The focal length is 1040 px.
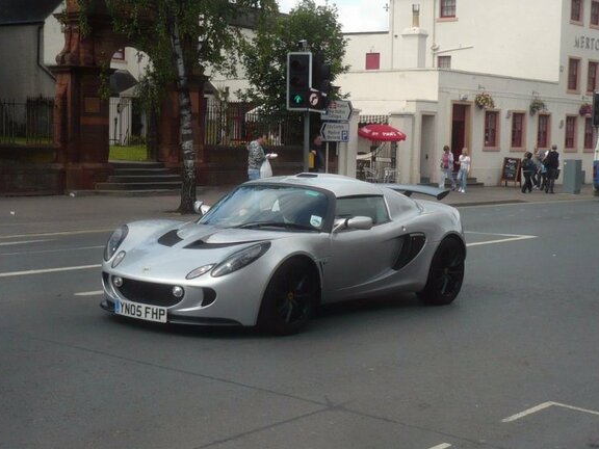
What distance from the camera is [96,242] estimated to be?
17.1 m

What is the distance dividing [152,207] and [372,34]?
107 ft

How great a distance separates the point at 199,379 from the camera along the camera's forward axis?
7365mm

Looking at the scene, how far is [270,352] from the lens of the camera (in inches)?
329

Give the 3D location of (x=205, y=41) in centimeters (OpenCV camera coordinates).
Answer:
(-207, -403, 2278)

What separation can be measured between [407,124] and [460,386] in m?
32.1

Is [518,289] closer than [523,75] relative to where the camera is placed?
Yes

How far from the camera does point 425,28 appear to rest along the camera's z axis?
51215 mm

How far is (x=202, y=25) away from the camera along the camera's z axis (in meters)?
22.5

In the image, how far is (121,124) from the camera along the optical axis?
3910 centimetres

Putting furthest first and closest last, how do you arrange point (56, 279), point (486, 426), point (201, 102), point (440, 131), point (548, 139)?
point (548, 139)
point (440, 131)
point (201, 102)
point (56, 279)
point (486, 426)

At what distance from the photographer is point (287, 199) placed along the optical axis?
388 inches

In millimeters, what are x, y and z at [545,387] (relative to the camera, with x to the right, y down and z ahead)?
(1803, 1193, 7618)

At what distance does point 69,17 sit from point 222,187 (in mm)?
7057

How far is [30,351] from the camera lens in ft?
26.6

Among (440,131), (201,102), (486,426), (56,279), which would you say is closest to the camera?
(486,426)

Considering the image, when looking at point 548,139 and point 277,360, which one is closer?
point 277,360

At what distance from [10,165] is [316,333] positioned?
1801 cm

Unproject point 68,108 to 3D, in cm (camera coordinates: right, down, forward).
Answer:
(-602, -302, 2693)

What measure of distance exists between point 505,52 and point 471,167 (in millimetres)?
9207

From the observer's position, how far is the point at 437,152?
41.1m

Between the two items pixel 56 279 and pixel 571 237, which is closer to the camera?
pixel 56 279

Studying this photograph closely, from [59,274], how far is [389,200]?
445cm
